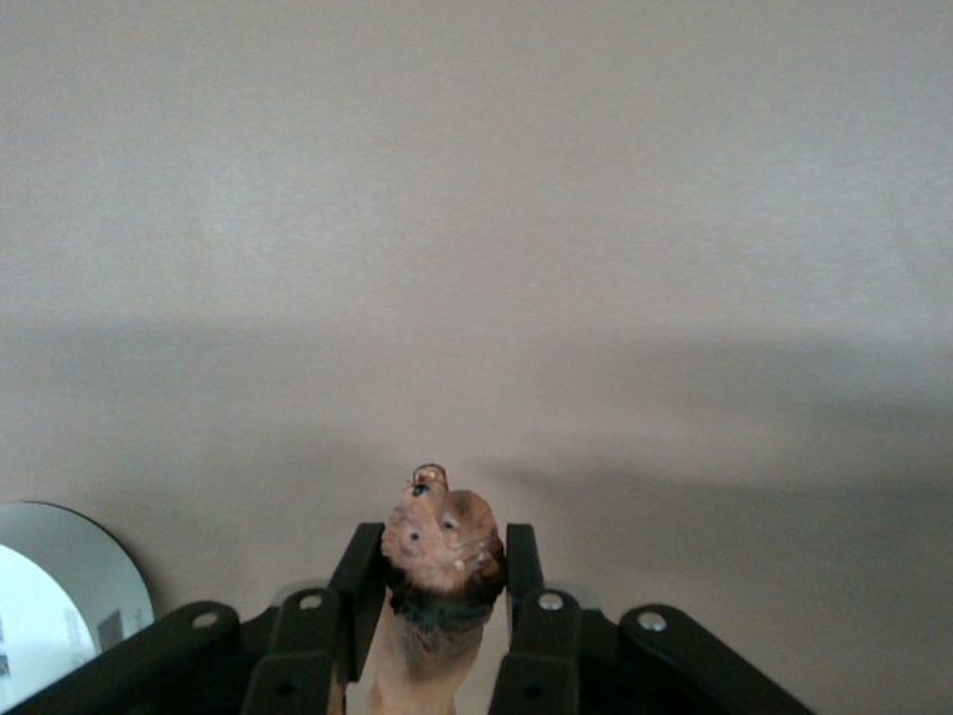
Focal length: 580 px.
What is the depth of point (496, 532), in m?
0.149
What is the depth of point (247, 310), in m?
0.255
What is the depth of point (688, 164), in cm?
23.3
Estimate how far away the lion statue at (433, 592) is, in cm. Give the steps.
Real size: about 2.7 cm
Endpoints: (387, 588), (496, 598)
Size in pixels = sqrt((496 - 387)^2 + (598 - 588)^2) = 109 px
Depth = focal length * real size / size in pixels = 580 * 2.7 / 109 = 14.4 cm
